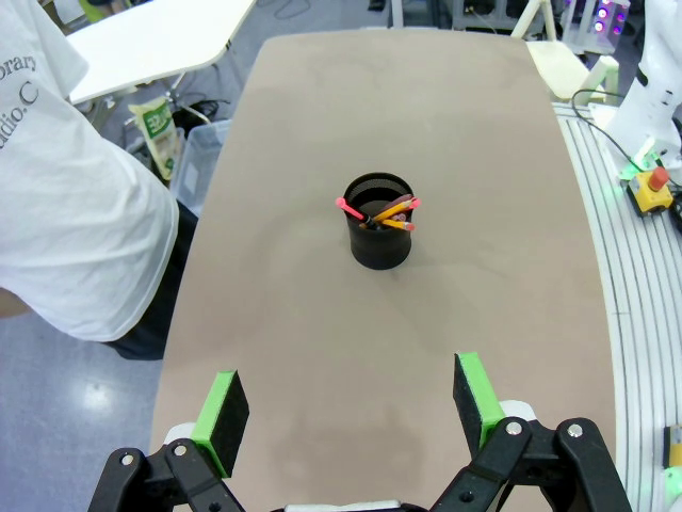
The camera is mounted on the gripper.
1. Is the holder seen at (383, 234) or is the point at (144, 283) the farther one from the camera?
The point at (144, 283)
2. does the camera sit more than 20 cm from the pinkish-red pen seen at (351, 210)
Yes
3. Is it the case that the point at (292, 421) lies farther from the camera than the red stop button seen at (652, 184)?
No
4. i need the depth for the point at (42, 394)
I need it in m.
1.469 m
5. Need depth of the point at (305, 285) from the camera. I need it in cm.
51.2 cm
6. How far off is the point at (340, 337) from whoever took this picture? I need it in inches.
18.7 in
